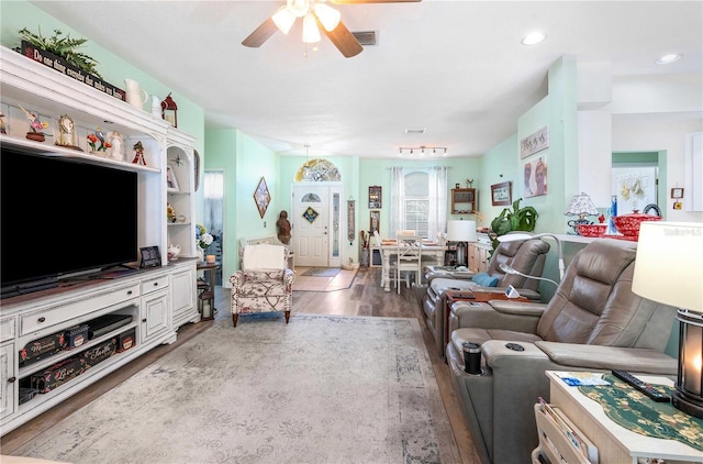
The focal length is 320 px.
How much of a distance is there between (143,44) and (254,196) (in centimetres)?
357

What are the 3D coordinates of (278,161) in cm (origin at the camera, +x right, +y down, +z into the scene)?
(-177, -171, 766)

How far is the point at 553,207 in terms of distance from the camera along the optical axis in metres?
3.09

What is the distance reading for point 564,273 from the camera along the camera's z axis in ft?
7.61

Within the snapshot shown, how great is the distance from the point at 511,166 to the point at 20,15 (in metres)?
6.33

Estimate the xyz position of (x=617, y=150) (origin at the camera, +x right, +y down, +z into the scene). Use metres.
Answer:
(3.06, -0.94, 3.64)

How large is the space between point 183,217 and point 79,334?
1711 millimetres

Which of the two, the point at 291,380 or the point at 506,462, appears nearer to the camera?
the point at 506,462

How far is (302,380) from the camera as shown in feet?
7.84

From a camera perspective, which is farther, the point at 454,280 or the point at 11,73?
the point at 454,280

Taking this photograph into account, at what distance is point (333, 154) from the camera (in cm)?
739

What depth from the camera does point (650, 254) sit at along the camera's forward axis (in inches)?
42.0

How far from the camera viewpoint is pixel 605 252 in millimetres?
1773

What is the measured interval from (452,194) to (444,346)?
18.0 ft

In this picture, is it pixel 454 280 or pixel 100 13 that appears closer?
pixel 100 13

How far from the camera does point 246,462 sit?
5.24 feet

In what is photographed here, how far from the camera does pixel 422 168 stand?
779 cm

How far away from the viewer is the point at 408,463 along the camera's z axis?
5.24ft

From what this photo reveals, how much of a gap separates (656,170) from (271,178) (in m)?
6.50

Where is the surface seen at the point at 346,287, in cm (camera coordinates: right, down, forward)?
(-9, 98, 557)

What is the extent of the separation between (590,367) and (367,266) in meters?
6.48

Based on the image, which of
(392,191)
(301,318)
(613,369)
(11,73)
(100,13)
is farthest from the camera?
(392,191)

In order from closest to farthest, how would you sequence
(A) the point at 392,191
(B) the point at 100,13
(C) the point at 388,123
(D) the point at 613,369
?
(D) the point at 613,369
(B) the point at 100,13
(C) the point at 388,123
(A) the point at 392,191
